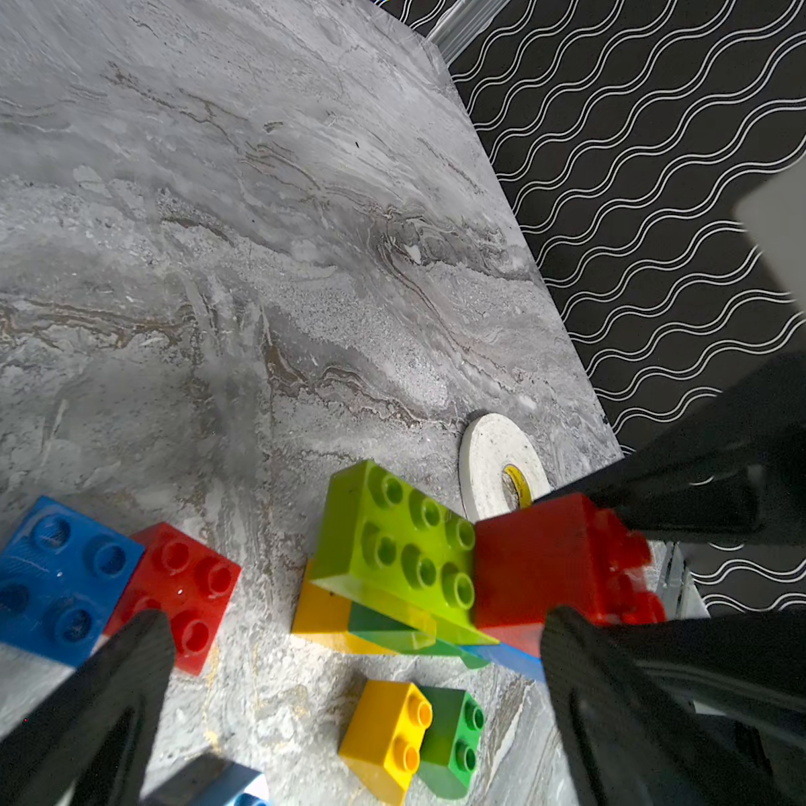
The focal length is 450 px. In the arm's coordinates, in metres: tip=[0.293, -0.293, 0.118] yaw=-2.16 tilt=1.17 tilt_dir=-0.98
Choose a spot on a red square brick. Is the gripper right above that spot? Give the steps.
Red square brick: at (179, 586)
Where the gripper would land: (217, 650)
Gap right in the image ~ -0.014 m
Gap up in the image ~ 0.016 m
Image right, in the arm's axes = (cos(yaw), sin(yaw)) = (cos(-2.16), sin(-2.16)) = (-0.556, -0.831)
Image up, in the arm's axes = (-sin(yaw), cos(yaw)) = (0.831, -0.556)
Move = gap right * image right + gap up * image up = -0.014 * (-0.556, -0.831) + 0.016 * (0.831, -0.556) = (0.021, 0.003) m
Target = tip + move = (0.293, -0.293) + (0.021, 0.003) = (0.314, -0.290) m
Length of the move = sqrt(0.021**2 + 0.003**2) = 0.021 m
Lined up (within 0.02 m)? 0.021 >= 0.02, so no
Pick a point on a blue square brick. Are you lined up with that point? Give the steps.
Blue square brick: at (52, 580)
Where the gripper would land: (217, 650)
Gap right in the image ~ -0.049 m
Gap up in the image ~ 0.013 m
Image right, in the arm's axes = (cos(yaw), sin(yaw)) = (cos(-2.16), sin(-2.16)) = (-0.556, -0.831)
Image up, in the arm's axes = (-sin(yaw), cos(yaw)) = (0.831, -0.556)
Move = gap right * image right + gap up * image up = -0.049 * (-0.556, -0.831) + 0.013 * (0.831, -0.556) = (0.038, 0.033) m
Target = tip + move = (0.293, -0.293) + (0.038, 0.033) = (0.331, -0.260) m
Length of the move = sqrt(0.038**2 + 0.033**2) = 0.050 m
Lined up (within 0.02 m)? 0.050 >= 0.02, so no
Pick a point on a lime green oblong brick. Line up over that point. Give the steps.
Lime green oblong brick: at (397, 546)
Where the gripper would land: (217, 650)
Gap right in the image ~ 0.023 m
Gap up in the image ~ 0.023 m
Image right, in the arm's axes = (cos(yaw), sin(yaw)) = (cos(-2.16), sin(-2.16)) = (-0.556, -0.831)
Image up, in the arm's axes = (-sin(yaw), cos(yaw)) = (0.831, -0.556)
Move = gap right * image right + gap up * image up = 0.023 * (-0.556, -0.831) + 0.023 * (0.831, -0.556) = (0.006, -0.032) m
Target = tip + move = (0.293, -0.293) + (0.006, -0.032) = (0.299, -0.325) m
Length of the move = sqrt(0.006**2 + (-0.032)**2) = 0.033 m
Lined up already (within 0.02 m)? 0.033 >= 0.02, so no
